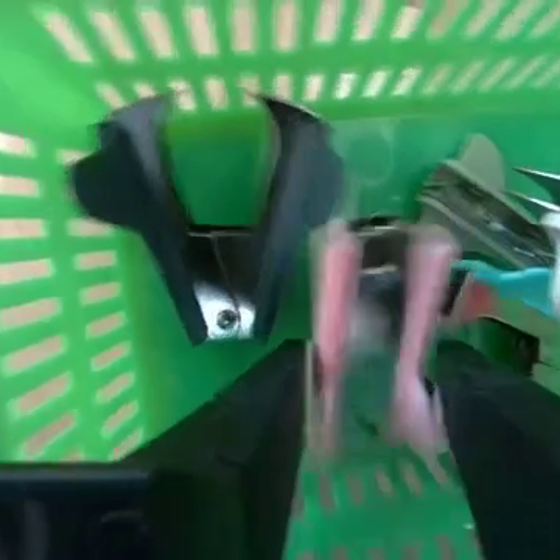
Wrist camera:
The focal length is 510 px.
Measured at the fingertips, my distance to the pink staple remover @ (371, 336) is 1cm.
